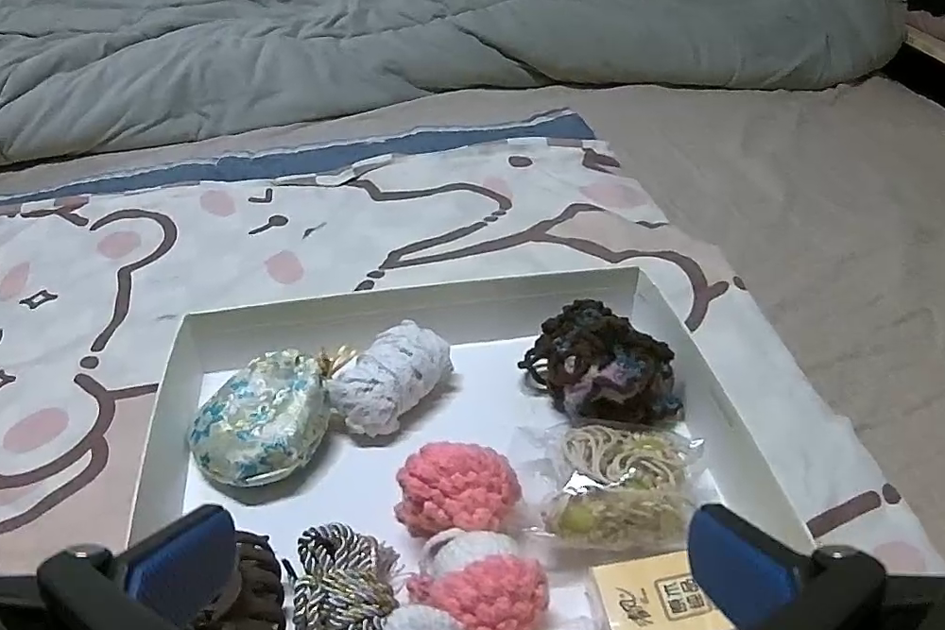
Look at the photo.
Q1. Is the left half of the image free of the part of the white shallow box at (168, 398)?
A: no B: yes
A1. A: no

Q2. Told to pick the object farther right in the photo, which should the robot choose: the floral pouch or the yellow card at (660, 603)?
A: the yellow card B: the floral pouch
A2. A: the yellow card

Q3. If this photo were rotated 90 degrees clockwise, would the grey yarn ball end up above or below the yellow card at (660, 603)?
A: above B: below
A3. A: above

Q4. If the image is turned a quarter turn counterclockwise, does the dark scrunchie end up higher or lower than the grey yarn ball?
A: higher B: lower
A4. A: higher

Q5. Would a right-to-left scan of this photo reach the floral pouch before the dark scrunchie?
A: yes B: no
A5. B: no

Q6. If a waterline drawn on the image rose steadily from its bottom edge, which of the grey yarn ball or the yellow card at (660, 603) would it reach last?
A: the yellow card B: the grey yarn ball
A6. B: the grey yarn ball

